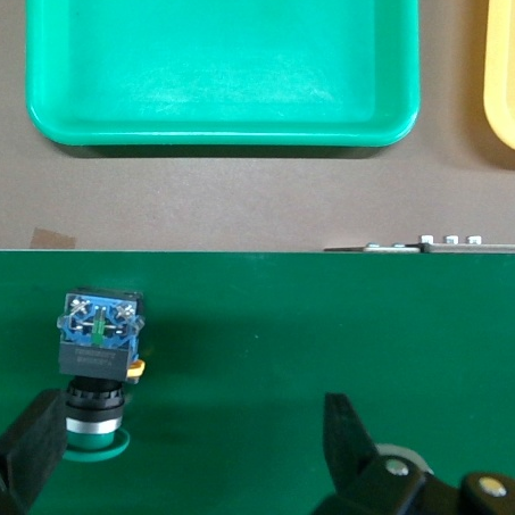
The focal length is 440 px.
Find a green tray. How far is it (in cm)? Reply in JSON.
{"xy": [284, 57], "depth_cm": 30.5}
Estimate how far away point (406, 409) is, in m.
0.24
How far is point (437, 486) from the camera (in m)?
0.10
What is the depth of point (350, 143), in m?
0.28
